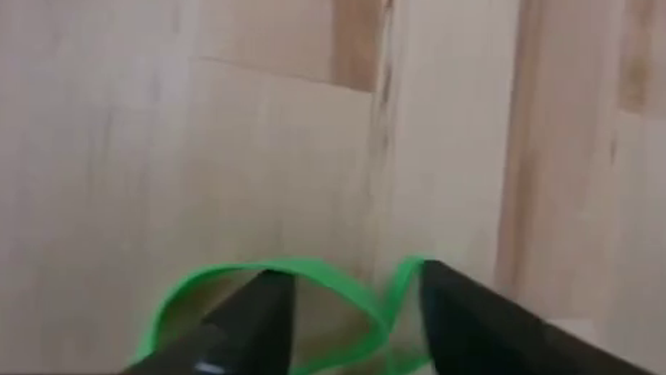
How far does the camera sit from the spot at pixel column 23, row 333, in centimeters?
8.1 cm
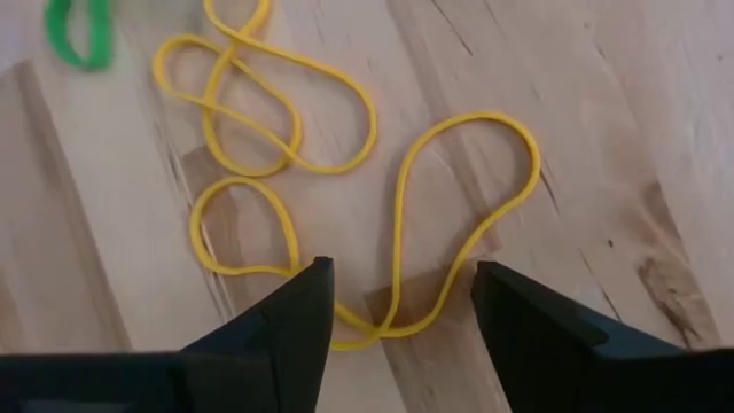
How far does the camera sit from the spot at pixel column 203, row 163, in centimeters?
10.1 cm
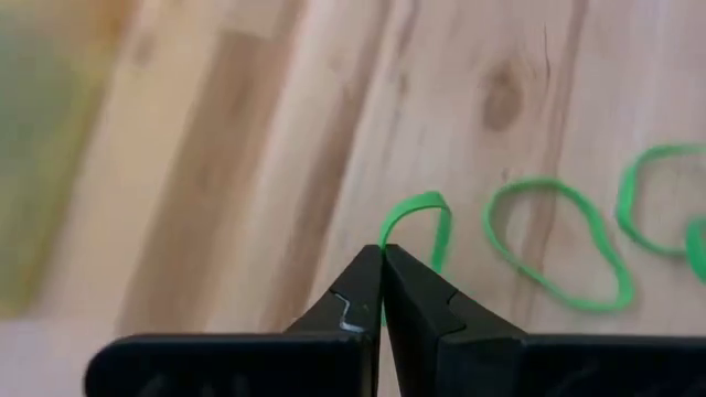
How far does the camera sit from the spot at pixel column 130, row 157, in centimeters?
18.7 cm
